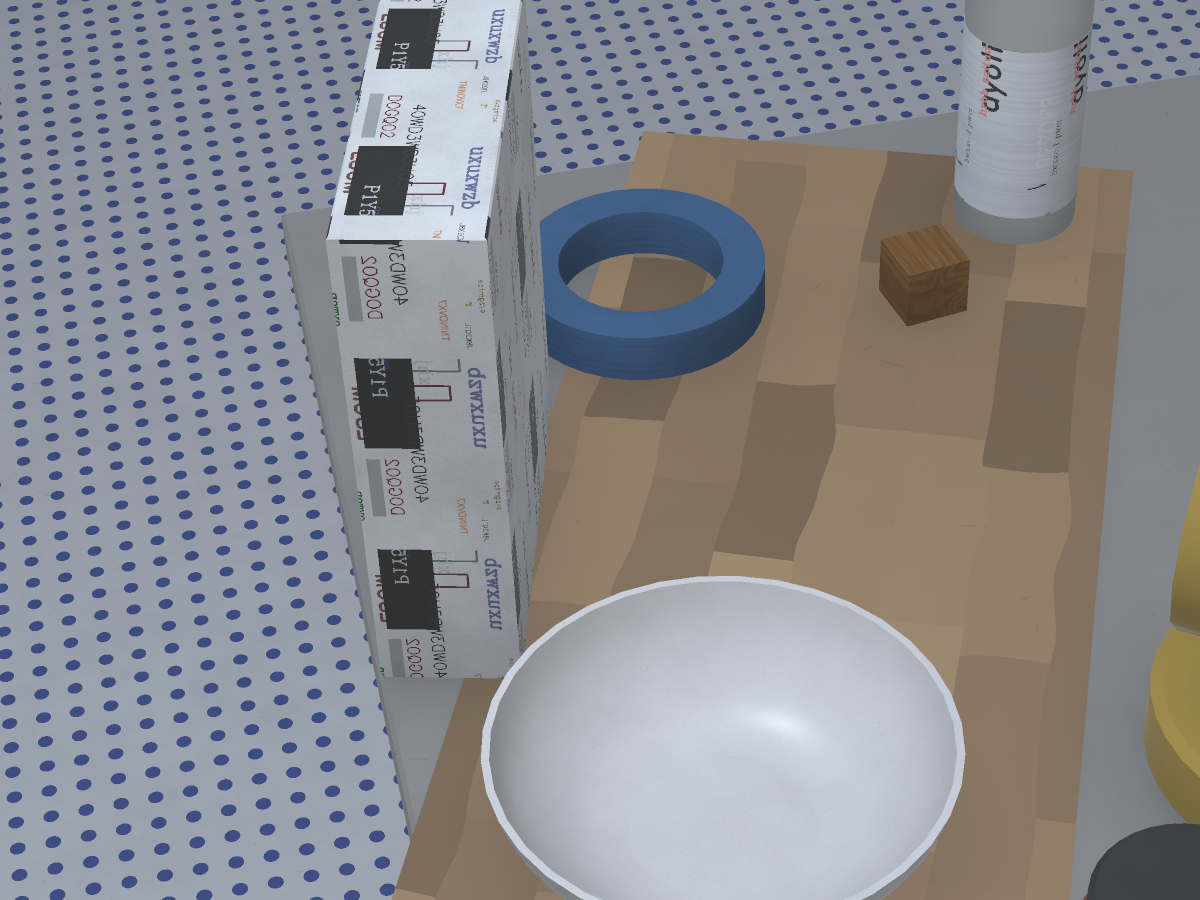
Where along the depth axis is the box at pixel column 444, row 333, counting from the camera?
around 96.1 cm
How far does the bowl at pixel column 723, row 747 lie from the point of view of this shot?
around 103.7 cm
Depth of the cube at pixel column 924, row 274 from the viewer?
around 121.9 cm
